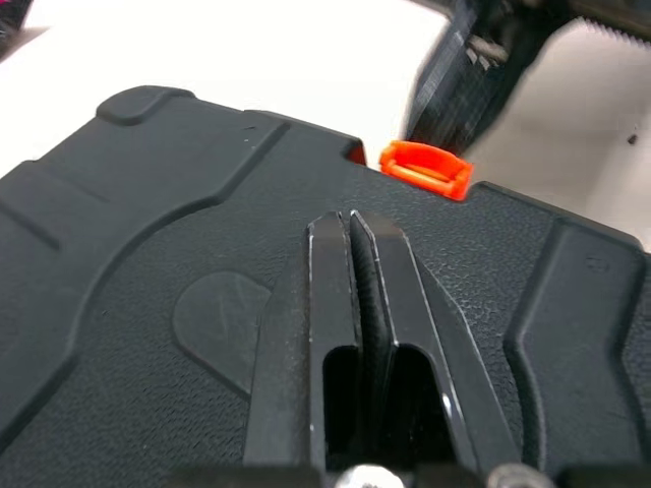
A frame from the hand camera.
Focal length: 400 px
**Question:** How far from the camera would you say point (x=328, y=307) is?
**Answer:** 6.1cm

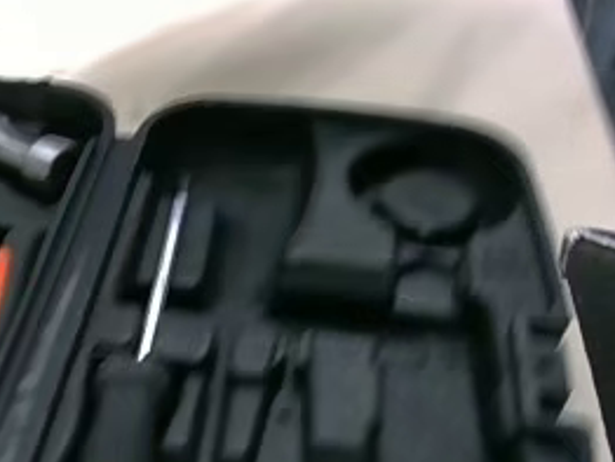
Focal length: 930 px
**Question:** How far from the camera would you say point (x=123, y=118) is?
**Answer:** 40.5cm

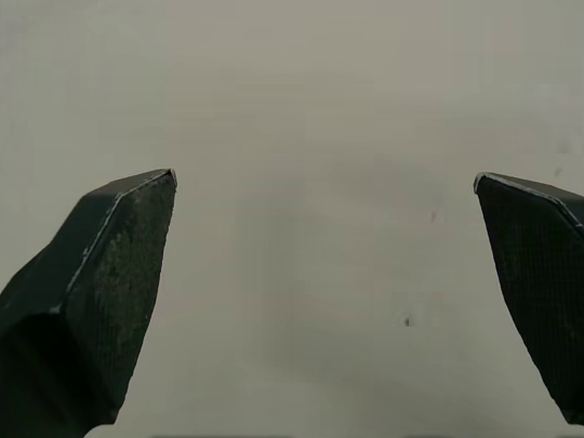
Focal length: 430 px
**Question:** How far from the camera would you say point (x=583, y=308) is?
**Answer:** 6.3cm

